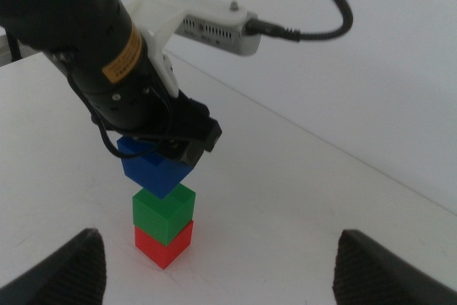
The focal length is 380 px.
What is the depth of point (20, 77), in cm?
71.9
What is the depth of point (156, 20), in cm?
25.8
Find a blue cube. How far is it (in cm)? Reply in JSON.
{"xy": [157, 173], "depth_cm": 34.5}
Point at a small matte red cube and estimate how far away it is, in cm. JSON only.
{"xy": [162, 254], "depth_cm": 45.9}
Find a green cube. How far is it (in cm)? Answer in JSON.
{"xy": [162, 215], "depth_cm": 40.6}
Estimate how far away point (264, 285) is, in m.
0.477
